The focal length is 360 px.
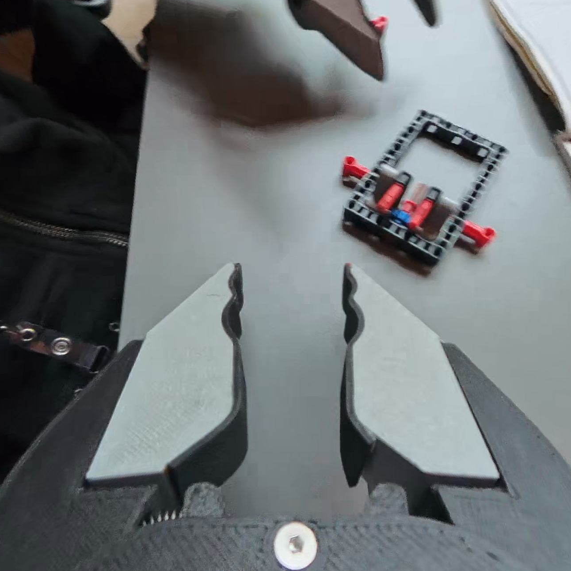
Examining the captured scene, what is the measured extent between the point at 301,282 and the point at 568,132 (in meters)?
0.174

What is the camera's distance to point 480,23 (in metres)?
0.254

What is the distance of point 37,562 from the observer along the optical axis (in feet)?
0.165

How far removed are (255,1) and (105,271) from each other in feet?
0.730

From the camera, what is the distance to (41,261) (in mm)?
195

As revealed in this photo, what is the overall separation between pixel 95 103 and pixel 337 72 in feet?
0.540

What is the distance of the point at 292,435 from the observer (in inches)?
5.78

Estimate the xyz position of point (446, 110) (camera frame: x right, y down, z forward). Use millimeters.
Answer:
(100, -107, 221)

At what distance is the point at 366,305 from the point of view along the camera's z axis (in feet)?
0.353

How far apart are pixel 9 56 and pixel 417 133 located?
0.378 m

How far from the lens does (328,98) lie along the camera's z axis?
22.8 centimetres

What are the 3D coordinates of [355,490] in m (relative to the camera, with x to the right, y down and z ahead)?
(0.029, 0.082, 0.137)

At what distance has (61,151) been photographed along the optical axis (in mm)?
218

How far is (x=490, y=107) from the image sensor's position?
0.221 metres

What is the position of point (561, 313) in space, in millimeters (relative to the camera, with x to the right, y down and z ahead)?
(132, 14, 165)

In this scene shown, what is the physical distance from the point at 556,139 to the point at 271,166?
165 millimetres

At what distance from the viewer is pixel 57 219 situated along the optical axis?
0.681 ft

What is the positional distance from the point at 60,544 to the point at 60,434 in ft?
0.072
